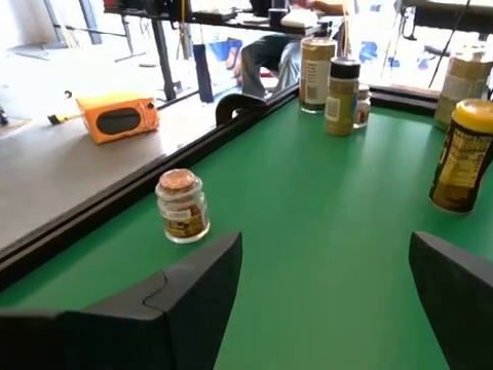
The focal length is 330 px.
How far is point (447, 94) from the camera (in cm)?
49.3
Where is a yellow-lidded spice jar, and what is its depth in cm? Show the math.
Position in the image: (482, 117)
Opposite edges: (442, 208), (489, 101)
Apparent span = sqrt((489 - 442)**2 + (208 - 101)**2) = 117 px
Physical span ~ 11.4 cm
Distance = focal length * physical span / apparent span = 330 * 11.4 / 117 = 32.2 cm
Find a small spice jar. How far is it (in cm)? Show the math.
Position in the image: (181, 201)
Opposite edges: (175, 170), (190, 241)
Apparent span = sqrt((190 - 175)**2 + (241 - 170)**2) = 73 px
Physical span ~ 6.5 cm
Distance = focal length * physical span / apparent span = 330 * 6.5 / 73 = 29.4 cm
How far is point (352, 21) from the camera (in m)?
2.36
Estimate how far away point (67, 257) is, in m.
0.28
